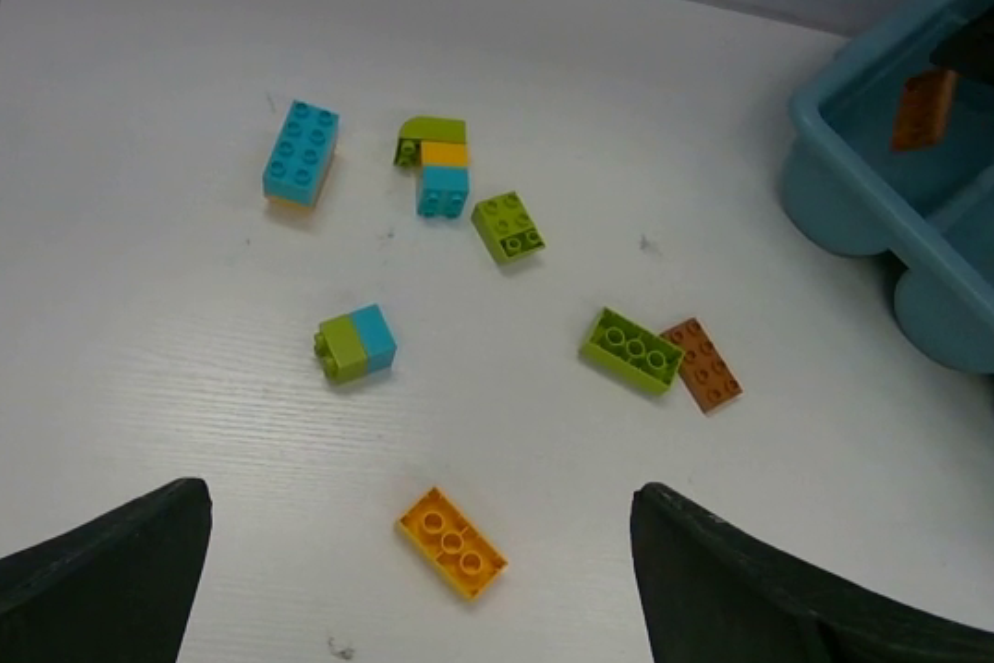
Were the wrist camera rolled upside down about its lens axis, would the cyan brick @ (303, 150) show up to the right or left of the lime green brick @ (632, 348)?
right
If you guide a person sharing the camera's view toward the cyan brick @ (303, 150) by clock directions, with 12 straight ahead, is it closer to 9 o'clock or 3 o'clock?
9 o'clock
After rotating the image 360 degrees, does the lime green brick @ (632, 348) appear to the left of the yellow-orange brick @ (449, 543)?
no
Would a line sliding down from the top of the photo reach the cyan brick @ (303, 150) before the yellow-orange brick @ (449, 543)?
yes
